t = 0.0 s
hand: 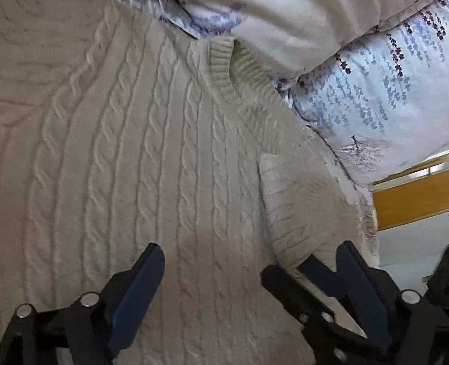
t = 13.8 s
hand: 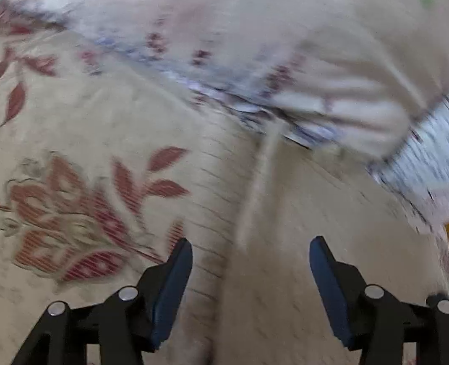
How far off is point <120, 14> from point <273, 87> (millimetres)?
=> 137
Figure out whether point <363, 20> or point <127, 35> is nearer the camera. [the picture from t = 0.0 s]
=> point <127, 35>
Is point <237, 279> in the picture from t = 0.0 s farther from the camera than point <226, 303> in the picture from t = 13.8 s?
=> Yes.
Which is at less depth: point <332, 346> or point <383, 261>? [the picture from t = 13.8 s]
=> point <332, 346>
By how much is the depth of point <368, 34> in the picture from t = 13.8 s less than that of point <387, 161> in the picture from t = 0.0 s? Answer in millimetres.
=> 287
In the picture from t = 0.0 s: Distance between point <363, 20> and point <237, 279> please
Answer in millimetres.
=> 297
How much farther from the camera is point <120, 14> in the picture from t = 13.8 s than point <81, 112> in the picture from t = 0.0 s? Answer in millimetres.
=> 32
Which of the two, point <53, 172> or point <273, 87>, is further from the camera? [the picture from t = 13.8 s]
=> point <273, 87>
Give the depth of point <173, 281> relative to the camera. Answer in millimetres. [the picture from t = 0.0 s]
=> 130
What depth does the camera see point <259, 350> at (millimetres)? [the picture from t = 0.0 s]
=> 159
